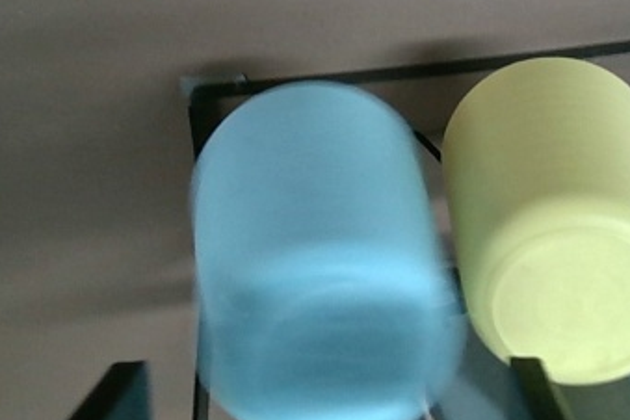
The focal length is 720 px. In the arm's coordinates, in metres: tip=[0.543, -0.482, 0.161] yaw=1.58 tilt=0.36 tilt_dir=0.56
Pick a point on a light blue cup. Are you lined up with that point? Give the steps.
Light blue cup: at (316, 261)
Spot straight below the gripper: (330, 382)
Offset right in the image ≈ -0.001 m
Offset up in the image ≈ 0.029 m
Image right, in the arm's axes = (cos(yaw), sin(yaw)) = (cos(1.58), sin(1.58)) = (-0.009, 1.000)
Image up, in the arm's axes = (-sin(yaw), cos(yaw)) = (-1.000, -0.009)
Move = offset right × image right + offset up × image up = -0.001 × (-0.009, 1.000) + 0.029 × (-1.000, -0.009) = (-0.029, -0.001) m
New position = tip + move = (0.543, -0.482) + (-0.029, -0.001) = (0.514, -0.483) m
Length of the move = √((-0.029)² + (-0.001)²) = 0.029 m
Lined up (within 0.02 m)? 0.029 ≥ 0.02, so no
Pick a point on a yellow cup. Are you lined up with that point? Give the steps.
Yellow cup: at (573, 212)
Spot straight below the gripper: (330, 382)
Offset right in the image ≈ 0.064 m
Offset up in the image ≈ 0.026 m
Image right, in the arm's axes = (cos(yaw), sin(yaw)) = (cos(1.58), sin(1.58)) = (-0.009, 1.000)
Image up, in the arm's axes = (-sin(yaw), cos(yaw)) = (-1.000, -0.009)
Move = offset right × image right + offset up × image up = 0.064 × (-0.009, 1.000) + 0.026 × (-1.000, -0.009) = (-0.027, 0.064) m
New position = tip + move = (0.543, -0.482) + (-0.027, 0.064) = (0.516, -0.418) m
Length of the move = √((-0.027)² + 0.064²) = 0.069 m
Lined up (within 0.02 m)? 0.069 ≥ 0.02, so no
